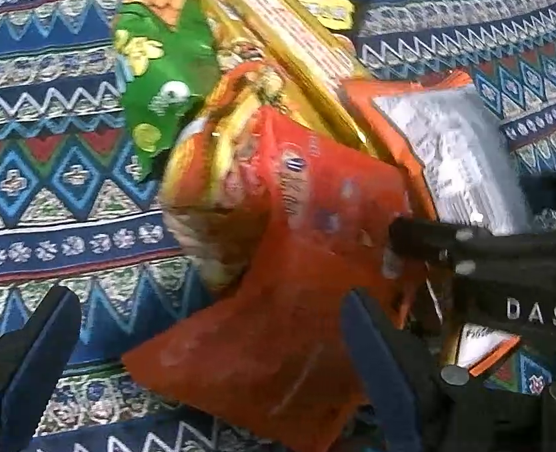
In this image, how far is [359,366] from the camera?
0.10 m

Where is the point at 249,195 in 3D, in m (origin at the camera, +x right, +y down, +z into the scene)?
(-0.012, -0.012, 0.166)

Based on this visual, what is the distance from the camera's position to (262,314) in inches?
6.31

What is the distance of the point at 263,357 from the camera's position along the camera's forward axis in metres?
0.15

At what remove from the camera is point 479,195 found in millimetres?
154

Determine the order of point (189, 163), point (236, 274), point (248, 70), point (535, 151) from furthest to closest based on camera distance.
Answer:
point (535, 151) → point (236, 274) → point (248, 70) → point (189, 163)

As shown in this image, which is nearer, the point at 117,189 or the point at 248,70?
the point at 248,70

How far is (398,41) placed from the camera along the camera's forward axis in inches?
11.90

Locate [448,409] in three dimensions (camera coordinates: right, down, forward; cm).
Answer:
(3.6, 3.8, 7.3)

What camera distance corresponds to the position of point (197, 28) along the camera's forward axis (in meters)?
0.20

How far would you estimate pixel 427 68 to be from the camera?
0.30 metres

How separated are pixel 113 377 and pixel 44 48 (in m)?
0.21

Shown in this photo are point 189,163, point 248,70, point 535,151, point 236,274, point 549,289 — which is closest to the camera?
point 549,289

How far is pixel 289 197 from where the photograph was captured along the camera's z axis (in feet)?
0.54

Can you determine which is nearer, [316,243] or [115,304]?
[316,243]

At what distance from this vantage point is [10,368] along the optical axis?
6.9cm

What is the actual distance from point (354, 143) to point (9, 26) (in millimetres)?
250

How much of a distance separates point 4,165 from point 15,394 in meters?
0.17

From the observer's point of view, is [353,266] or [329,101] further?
[329,101]

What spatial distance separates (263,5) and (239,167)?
12.6 centimetres

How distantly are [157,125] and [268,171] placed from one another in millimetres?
60

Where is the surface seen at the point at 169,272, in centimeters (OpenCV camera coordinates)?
(-5.6, 2.5, 20.6)

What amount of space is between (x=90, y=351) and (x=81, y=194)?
0.09 metres
